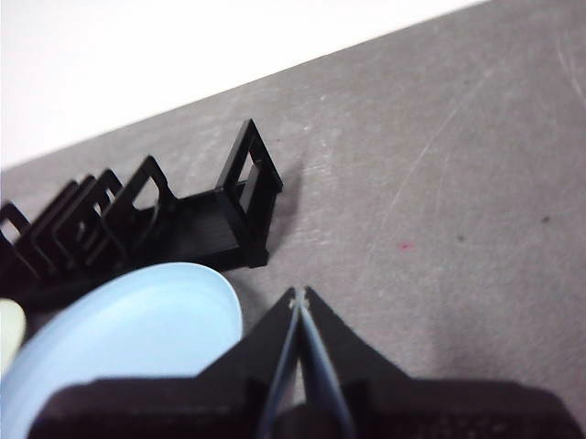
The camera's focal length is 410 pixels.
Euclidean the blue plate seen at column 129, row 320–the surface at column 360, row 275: 200 millimeters
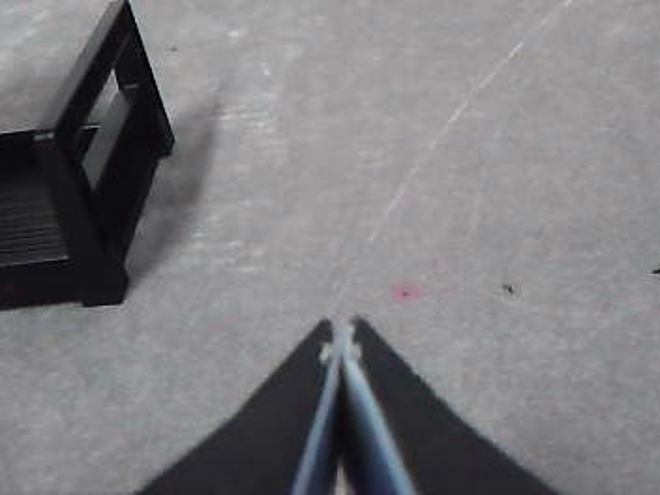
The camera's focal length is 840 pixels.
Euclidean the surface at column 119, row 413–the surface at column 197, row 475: 218 millimeters
